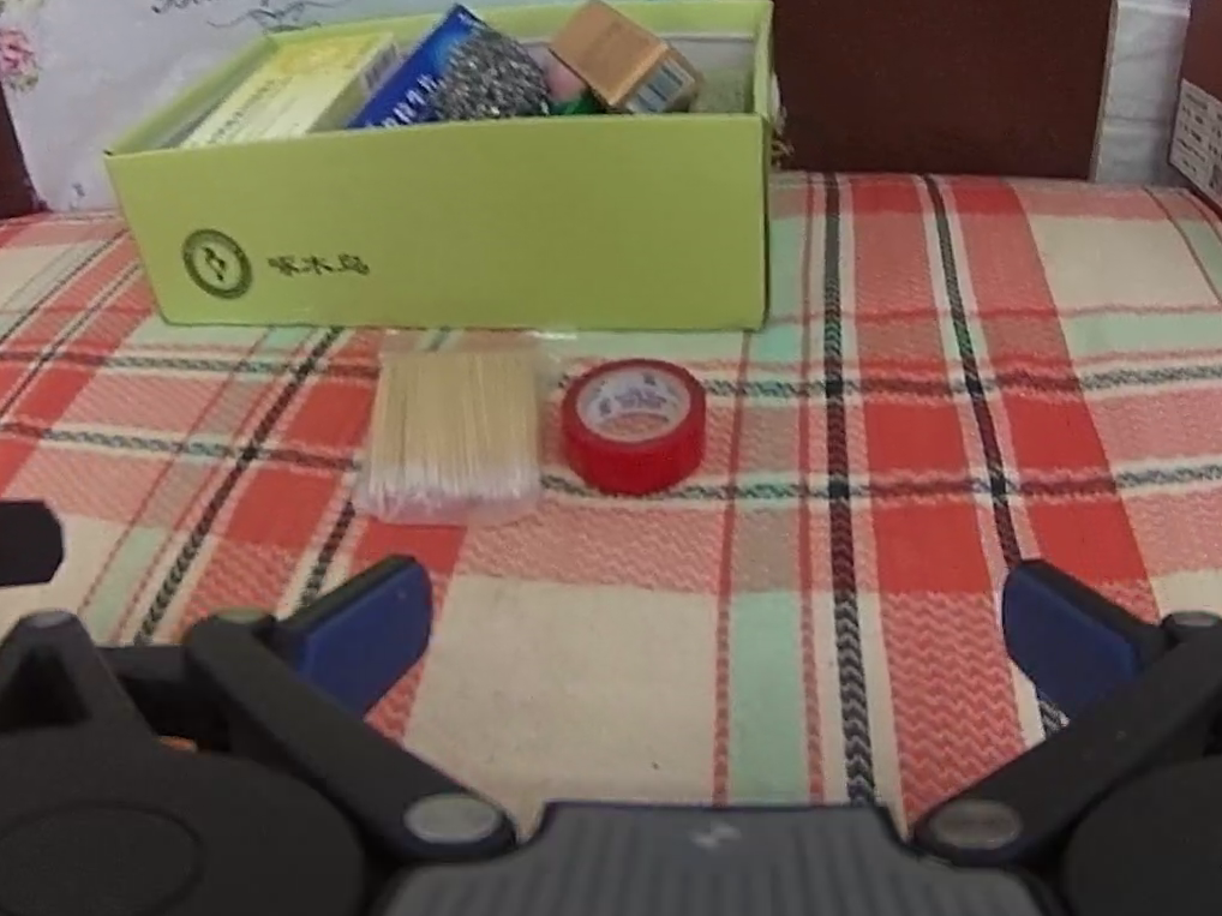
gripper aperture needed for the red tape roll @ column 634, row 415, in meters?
roughly 0.045 m

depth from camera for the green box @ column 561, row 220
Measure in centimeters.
roughly 31.5 cm

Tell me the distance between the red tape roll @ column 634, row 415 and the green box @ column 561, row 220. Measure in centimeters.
roughly 8.0 cm

